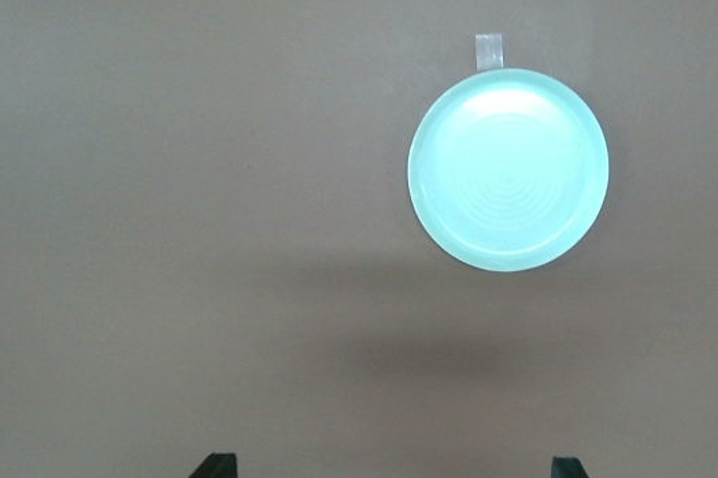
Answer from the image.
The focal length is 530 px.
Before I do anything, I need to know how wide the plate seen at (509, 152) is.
18.4 centimetres

